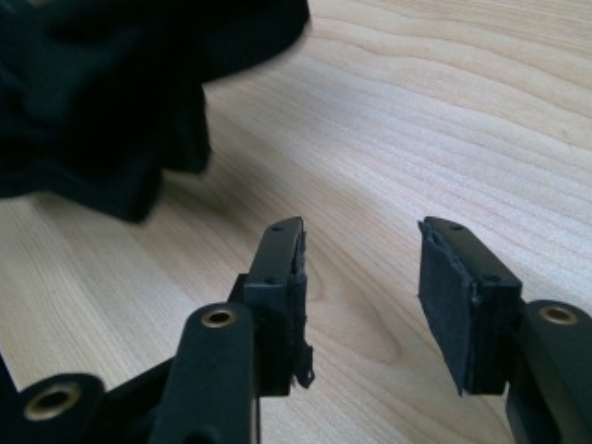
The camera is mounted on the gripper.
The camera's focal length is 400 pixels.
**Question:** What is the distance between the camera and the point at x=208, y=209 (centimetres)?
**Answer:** Approximately 19.3 cm.

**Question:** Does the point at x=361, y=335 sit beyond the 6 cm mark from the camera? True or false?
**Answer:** True.

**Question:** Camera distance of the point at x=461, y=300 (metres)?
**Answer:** Approximately 0.074 m.

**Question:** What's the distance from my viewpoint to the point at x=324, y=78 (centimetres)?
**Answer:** It's about 20.3 cm away.

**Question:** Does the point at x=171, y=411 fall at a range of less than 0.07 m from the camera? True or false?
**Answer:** True.

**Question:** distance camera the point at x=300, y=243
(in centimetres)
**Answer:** The point at x=300, y=243 sits about 9.7 cm away.

